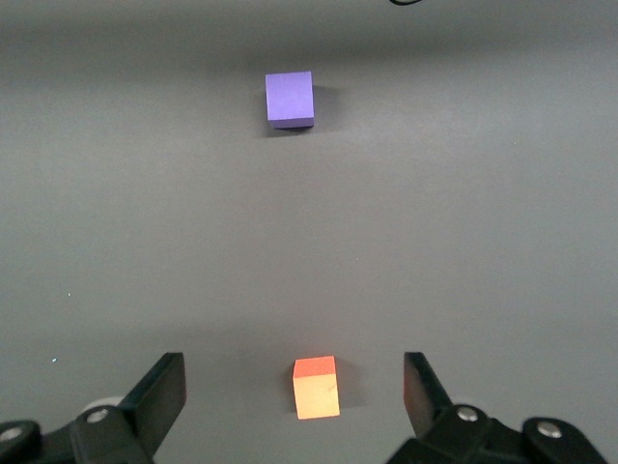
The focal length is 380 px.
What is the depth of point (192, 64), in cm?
54.9
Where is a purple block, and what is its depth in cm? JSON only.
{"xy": [291, 100], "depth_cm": 49.8}
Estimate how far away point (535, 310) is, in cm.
57.3
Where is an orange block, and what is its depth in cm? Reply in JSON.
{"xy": [316, 388], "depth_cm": 53.1}
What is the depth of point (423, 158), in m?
0.556
